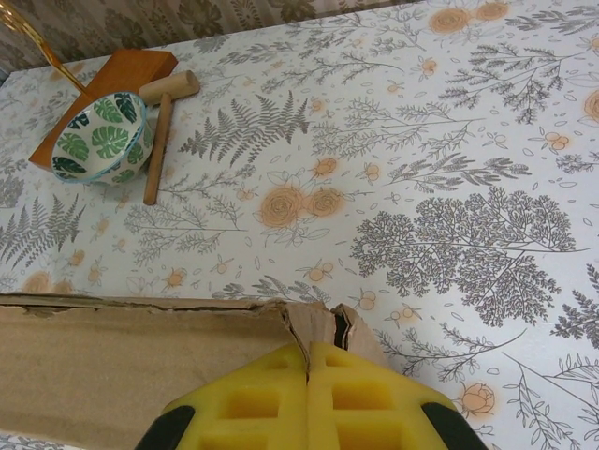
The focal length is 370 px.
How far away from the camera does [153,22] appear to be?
537mm

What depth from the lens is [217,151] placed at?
1.323 ft

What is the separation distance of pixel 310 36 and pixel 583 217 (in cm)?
34.9

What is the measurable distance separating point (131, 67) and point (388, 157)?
39.6 cm

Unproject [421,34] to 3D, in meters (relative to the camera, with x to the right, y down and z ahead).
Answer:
(0.127, -0.203, 0.386)

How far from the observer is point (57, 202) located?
0.454m

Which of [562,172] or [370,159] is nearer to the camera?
[562,172]

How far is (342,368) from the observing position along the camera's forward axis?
0.076 metres

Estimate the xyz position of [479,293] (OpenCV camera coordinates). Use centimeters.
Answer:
(12.4, 4.8, 25.4)

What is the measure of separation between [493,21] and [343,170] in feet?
0.722

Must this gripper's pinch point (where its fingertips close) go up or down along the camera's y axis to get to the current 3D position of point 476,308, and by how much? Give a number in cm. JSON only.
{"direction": "down", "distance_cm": 2.2}

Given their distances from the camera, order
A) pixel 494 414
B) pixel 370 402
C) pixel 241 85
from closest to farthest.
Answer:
pixel 370 402 → pixel 494 414 → pixel 241 85

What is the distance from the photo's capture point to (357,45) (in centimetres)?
41.0

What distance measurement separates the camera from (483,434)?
21.8 centimetres

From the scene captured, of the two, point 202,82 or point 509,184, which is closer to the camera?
point 509,184

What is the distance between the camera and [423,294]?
0.871 ft

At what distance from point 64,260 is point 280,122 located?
284 millimetres

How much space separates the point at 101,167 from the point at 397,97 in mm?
348

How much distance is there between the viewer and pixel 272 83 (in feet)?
1.399

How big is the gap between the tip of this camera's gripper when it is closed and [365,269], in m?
0.201

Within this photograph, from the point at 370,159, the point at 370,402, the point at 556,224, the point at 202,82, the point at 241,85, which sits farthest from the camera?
the point at 202,82

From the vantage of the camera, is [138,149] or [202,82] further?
[202,82]

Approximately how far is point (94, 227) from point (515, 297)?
41.6cm

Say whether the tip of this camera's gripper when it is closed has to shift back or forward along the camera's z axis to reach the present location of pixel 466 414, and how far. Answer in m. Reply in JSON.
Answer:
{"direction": "forward", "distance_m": 0.131}

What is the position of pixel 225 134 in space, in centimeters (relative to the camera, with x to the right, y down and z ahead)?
(-8.7, -10.1, 41.2)

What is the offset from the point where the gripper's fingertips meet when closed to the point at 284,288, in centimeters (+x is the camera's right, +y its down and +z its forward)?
(-1.6, 1.7, 21.0)

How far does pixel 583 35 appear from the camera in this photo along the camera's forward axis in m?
0.323
